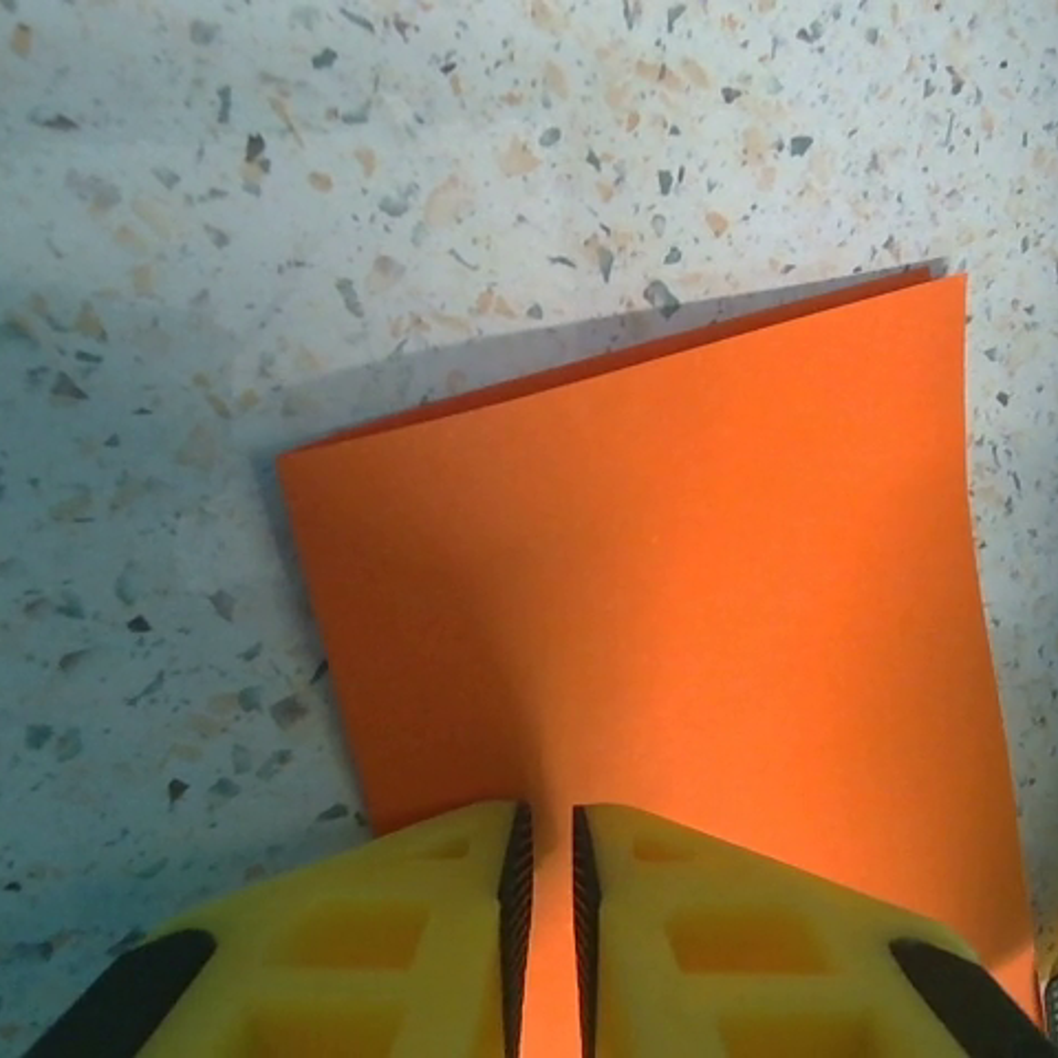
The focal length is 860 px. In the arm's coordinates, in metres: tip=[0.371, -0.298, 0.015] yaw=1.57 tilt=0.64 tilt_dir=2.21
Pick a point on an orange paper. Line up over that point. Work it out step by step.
Orange paper: at (660, 578)
Spot straight below the gripper: (540, 834)
Error right in the picture ≈ 0.015 m
Error up in the picture ≈ 0.028 m
Picture right, in the arm's axes = (cos(yaw), sin(yaw)) = (cos(1.57), sin(1.57)) = (0.001, 1.000)
Picture up, in the arm's axes = (-sin(yaw), cos(yaw)) = (-1.000, 0.001)
Move = error right × picture right + error up × picture up = 0.015 × (0.001, 1.000) + 0.028 × (-1.000, 0.001) = (-0.028, 0.015) m
Target = tip + move = (0.371, -0.298) + (-0.028, 0.015) = (0.343, -0.283) m
Distance to move = √((-0.028)² + 0.015²) = 0.032 m
Already lined up (within 0.02 m)? 0.032 ≥ 0.02, so no
